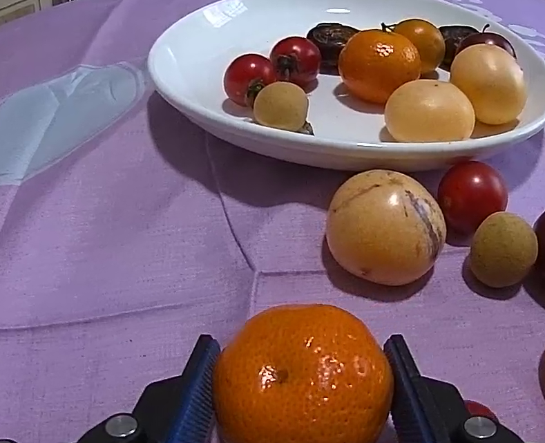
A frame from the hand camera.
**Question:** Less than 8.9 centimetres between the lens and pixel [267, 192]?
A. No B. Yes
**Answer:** A

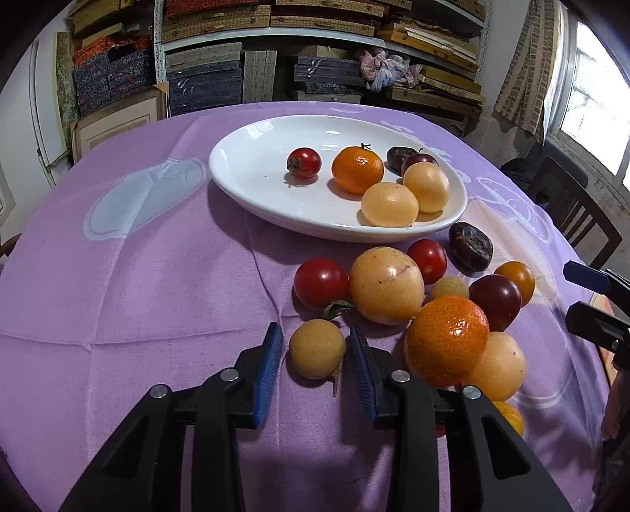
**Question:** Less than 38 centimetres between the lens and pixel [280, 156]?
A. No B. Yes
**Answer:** B

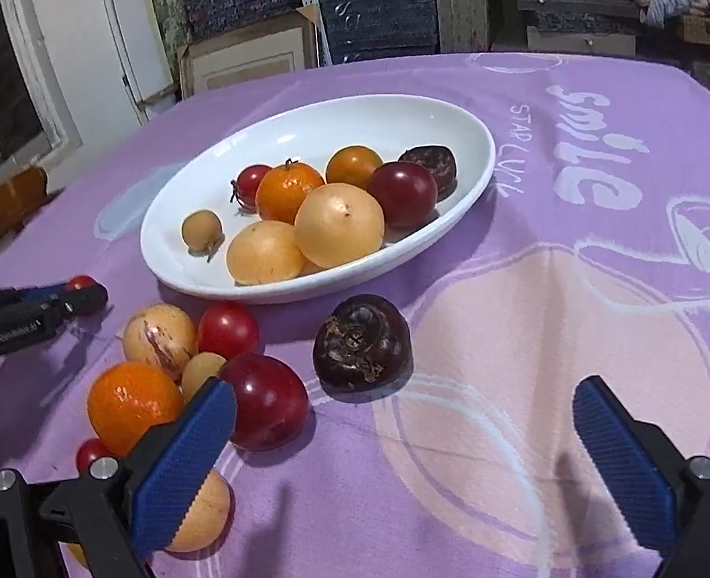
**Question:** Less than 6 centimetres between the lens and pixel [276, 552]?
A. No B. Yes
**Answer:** A

